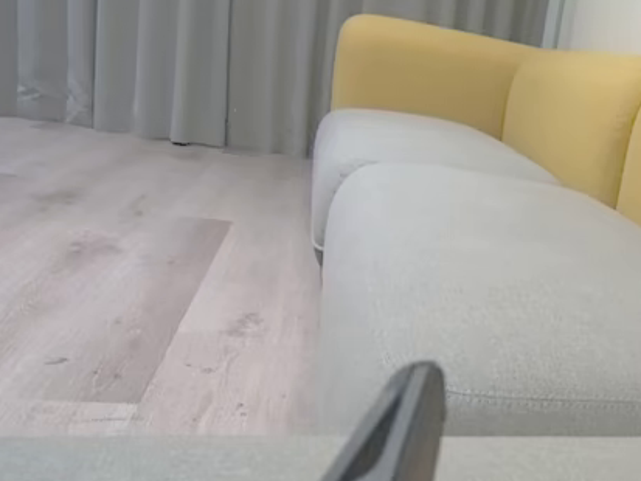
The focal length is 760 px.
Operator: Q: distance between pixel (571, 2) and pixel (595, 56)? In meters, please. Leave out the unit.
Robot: 1.31
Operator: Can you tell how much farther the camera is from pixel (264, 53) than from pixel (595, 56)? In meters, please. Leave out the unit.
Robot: 1.63
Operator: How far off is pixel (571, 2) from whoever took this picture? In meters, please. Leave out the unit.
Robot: 3.17
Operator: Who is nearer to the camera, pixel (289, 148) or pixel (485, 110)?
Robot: pixel (485, 110)
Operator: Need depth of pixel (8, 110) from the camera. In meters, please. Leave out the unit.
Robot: 3.72
